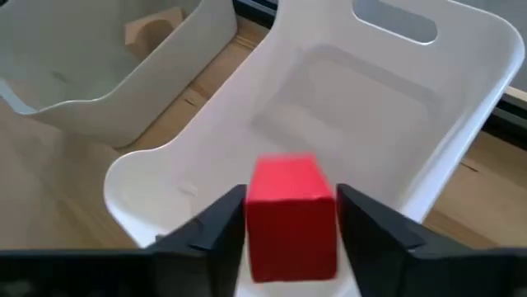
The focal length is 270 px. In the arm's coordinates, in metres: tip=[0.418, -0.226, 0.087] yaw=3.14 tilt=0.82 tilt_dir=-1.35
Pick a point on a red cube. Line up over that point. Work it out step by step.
Red cube: pixel (291, 216)
Spot straight below the gripper: (294, 195)
Offset right in the picture ~ 0.002 m
Offset up in the picture ~ -0.012 m
Picture right, in the arm's axes = (cos(yaw), sin(yaw)) = (cos(3.14), sin(3.14)) = (-1.000, 0.002)
Picture up, in the arm's axes = (-sin(yaw), cos(yaw)) = (-0.002, -1.000)
Move = offset right * picture right + offset up * picture up = 0.002 * (-1.000, 0.002) + (-0.012) * (-0.002, -1.000) = (-0.002, 0.012) m
New position = tip + move = (0.418, -0.226) + (-0.002, 0.012) = (0.416, -0.214) m
Distance to move = sqrt((-0.002)**2 + 0.012**2) = 0.012 m
Lined up before the move (within 0.02 m)? 0.012 < 0.02, so yes
